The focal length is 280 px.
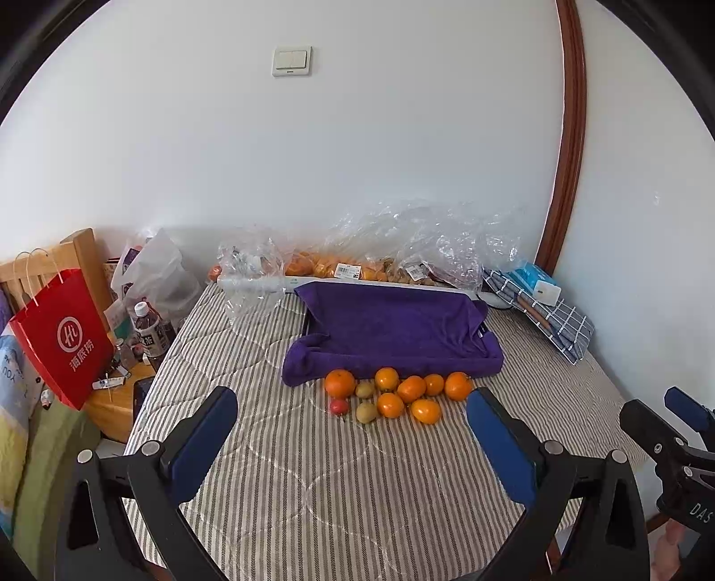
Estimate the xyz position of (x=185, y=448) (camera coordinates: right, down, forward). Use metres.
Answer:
(-0.052, 0.043, 0.065)

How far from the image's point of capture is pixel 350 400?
363 millimetres

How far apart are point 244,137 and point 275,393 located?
1.856 feet

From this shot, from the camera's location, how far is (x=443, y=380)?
37.8 centimetres

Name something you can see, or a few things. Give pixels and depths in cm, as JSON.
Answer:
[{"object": "striped table", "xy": [312, 491], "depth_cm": 24.9}, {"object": "big orange", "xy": [339, 383], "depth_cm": 35.4}, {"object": "purple towel", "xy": [393, 326], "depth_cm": 50.4}]

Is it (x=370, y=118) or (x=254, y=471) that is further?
(x=370, y=118)

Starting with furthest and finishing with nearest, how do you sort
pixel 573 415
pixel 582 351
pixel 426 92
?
pixel 426 92 > pixel 582 351 > pixel 573 415

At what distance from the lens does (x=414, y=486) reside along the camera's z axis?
0.261 metres

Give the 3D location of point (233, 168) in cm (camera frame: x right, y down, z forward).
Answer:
(-28.9, -34.3, 55.6)

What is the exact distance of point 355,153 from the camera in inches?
22.44

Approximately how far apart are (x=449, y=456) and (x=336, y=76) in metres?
0.754

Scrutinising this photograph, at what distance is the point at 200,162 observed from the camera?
1.747ft

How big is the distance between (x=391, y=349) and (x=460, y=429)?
0.176 m

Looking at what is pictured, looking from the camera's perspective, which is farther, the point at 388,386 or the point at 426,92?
the point at 426,92

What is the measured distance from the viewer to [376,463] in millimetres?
286

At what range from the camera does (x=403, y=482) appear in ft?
0.872

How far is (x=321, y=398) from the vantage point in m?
0.363

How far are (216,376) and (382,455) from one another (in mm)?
263
